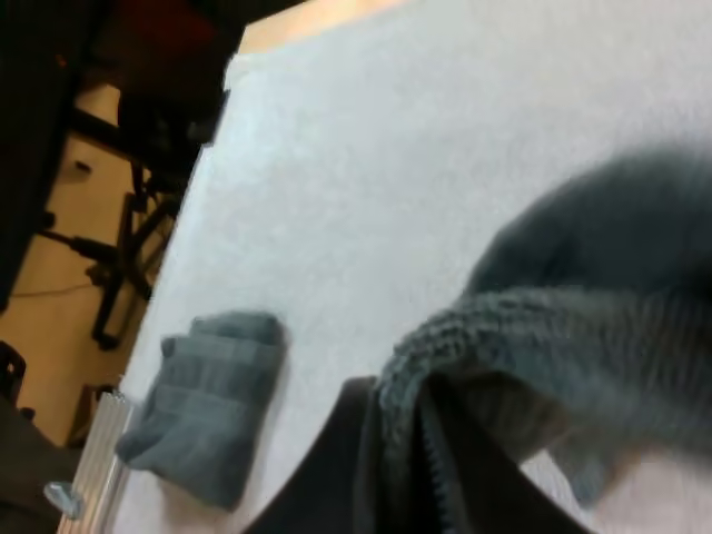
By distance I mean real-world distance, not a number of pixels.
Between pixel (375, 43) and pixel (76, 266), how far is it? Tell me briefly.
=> distance from pixel (76, 266) to pixel (375, 43) is roughly 224.8 cm
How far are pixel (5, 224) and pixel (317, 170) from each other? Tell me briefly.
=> The 3D distance between pixel (5, 224) and pixel (317, 170) comes to 62.6 cm.
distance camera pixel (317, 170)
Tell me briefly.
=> Along the camera's viewing axis, pixel (317, 170) is 55.1 cm out.
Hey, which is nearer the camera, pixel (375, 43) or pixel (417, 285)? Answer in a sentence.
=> From the camera's viewpoint, the closer of pixel (375, 43) and pixel (417, 285) is pixel (417, 285).
